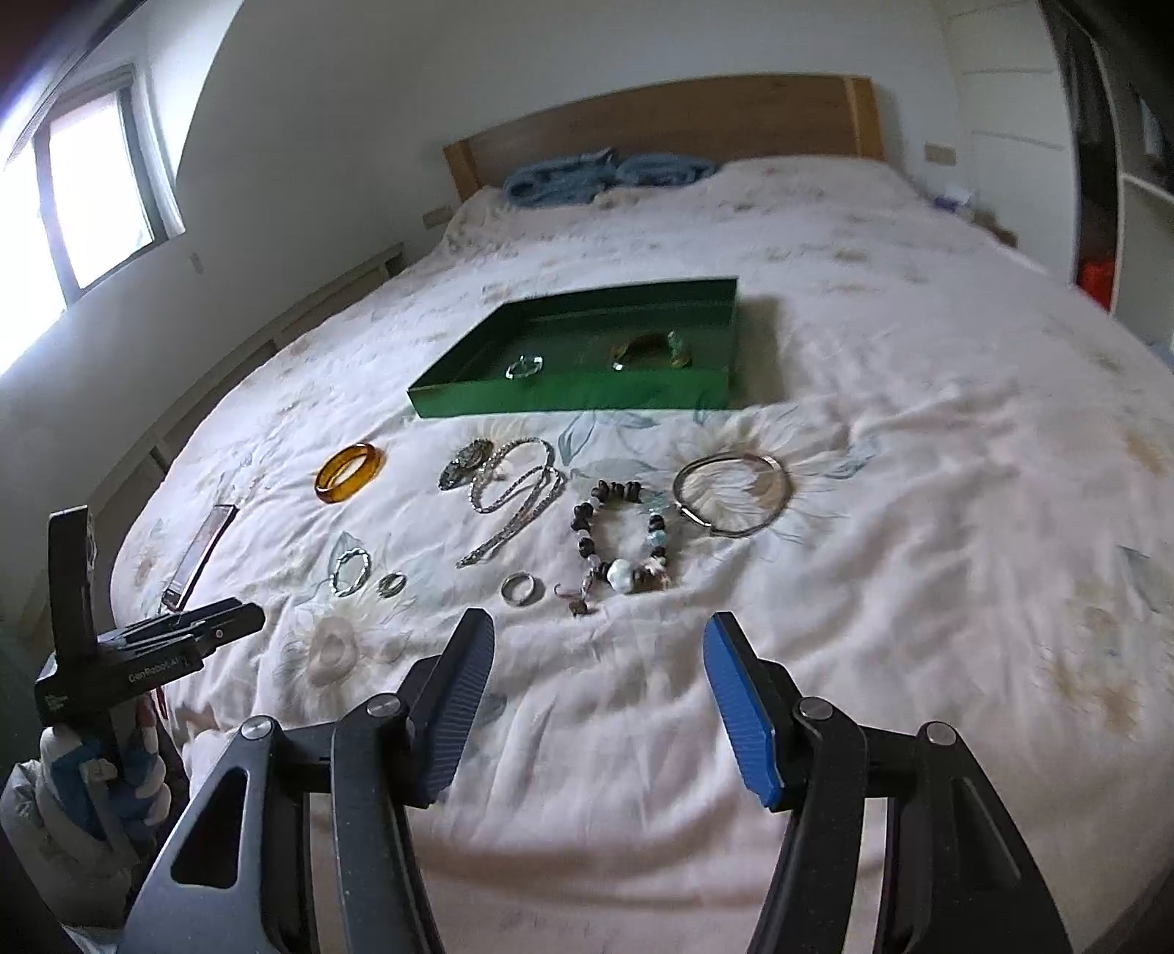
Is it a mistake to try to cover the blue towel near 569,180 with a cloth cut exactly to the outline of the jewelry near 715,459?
yes
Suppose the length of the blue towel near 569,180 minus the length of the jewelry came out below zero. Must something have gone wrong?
yes
